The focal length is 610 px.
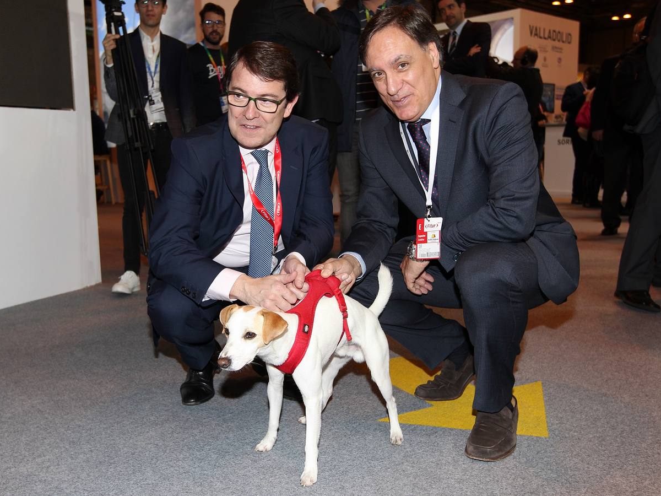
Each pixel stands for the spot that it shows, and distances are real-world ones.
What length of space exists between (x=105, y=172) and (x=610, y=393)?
11.2 meters

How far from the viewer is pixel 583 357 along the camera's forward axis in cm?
278

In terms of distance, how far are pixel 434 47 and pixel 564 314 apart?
2.07 meters

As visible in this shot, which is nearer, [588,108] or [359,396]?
[359,396]

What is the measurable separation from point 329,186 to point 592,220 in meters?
6.35

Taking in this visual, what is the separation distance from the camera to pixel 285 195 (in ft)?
7.15

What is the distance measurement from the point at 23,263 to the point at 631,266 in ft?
12.3

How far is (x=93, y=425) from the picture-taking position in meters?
2.14

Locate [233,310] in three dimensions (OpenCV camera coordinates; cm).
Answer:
(-26, 17, 165)

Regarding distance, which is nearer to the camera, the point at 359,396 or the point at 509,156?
the point at 509,156

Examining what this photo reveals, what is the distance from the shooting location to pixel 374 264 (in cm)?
220

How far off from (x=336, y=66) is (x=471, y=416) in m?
2.51

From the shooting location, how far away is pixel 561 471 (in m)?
1.78

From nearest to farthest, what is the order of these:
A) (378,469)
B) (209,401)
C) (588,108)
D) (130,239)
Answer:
(378,469), (209,401), (130,239), (588,108)

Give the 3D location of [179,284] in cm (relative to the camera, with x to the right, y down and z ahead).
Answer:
(-51, 12, 205)

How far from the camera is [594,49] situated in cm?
2487

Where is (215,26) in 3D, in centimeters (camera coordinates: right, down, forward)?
(-88, -170, 470)

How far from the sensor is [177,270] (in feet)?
6.68

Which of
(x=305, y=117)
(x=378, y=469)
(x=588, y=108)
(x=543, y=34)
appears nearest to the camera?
(x=378, y=469)

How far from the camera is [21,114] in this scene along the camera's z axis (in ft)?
12.6

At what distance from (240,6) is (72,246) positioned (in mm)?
2038

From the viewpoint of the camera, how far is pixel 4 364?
2.78m

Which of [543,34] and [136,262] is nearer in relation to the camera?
[136,262]
